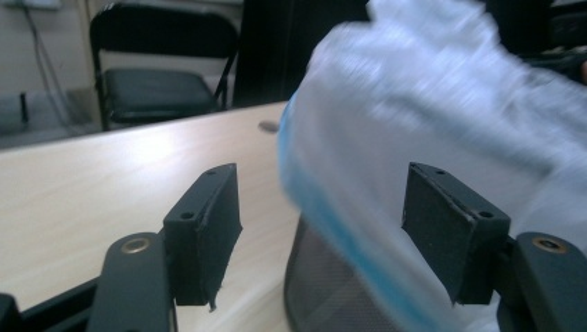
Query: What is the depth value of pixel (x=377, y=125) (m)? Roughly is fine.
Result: about 0.12 metres
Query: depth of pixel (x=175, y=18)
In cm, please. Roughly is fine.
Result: about 88 centimetres
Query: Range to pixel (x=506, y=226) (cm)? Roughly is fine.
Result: about 6 centimetres
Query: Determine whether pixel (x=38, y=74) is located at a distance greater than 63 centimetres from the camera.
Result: yes
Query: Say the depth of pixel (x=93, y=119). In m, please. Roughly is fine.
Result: about 1.56 metres
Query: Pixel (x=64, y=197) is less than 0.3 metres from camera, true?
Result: no
